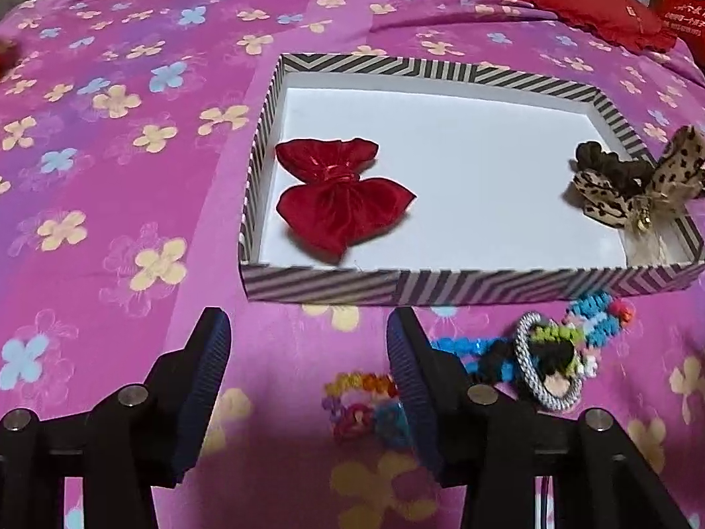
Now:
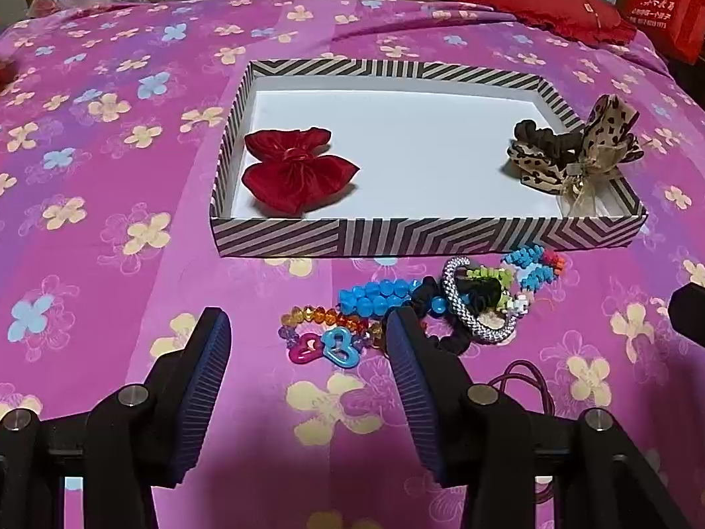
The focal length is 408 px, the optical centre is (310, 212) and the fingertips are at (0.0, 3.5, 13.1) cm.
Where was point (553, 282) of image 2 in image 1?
[618, 335]
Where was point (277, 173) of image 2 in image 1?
[317, 197]
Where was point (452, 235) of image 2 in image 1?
[523, 286]
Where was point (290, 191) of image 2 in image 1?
[335, 224]
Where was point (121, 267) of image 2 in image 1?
[127, 306]
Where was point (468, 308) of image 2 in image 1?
[537, 373]
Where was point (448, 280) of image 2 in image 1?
[521, 346]
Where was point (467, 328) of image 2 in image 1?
[533, 395]
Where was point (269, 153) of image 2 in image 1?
[306, 170]
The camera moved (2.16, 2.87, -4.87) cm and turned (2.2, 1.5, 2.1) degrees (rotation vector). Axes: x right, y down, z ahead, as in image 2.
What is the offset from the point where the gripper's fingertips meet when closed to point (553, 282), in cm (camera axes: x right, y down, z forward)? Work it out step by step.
Same point in image 1: (618, 335)
Lens distortion: too large to triangulate
Depth ≈ 24.5 cm
Right of the camera ≈ 17.0 cm
Down from the camera ≈ 4.9 cm
From the fingertips = (right, down, depth) - fingertips = (17.0, 4.9, 24.5) - (0.0, 3.5, 13.1) = (17.0, 1.4, 11.4) cm
Between the fingers? no
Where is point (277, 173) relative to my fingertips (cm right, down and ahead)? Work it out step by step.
Same point in image 1: (317, 197)
Lens distortion: small
Corrected for the turn = (317, 197) rotated by (-2.2, -1.5, -2.1) degrees = (306, 213)
Disparity in y = 213 - 173 = 40 px
Pixels from centre = 213 - 212 = 1 px
Depth = (focal length × move down - pixels from centre × move ahead) / disparity = (408 × 2.87 - 1 × (-4.87)) / 40 = (1170.96 - (-4.87)) / 40 = 1175.83 / 40 = 29.4 cm
Right of the camera = (x - centre x) × depth / focal length = (277 - 310) × 29.4 / 408 = -2.4 cm
Down from the camera = (y - centre y) × depth / focal length = (173 - 212) × 29.4 / 408 = -2.8 cm
From the fingertips = (right, down, depth) - fingertips = (-2.4, -2.8, 29.4) - (0.0, 3.5, 13.1) = (-2.4, -6.3, 16.3) cm
Between the fingers? no
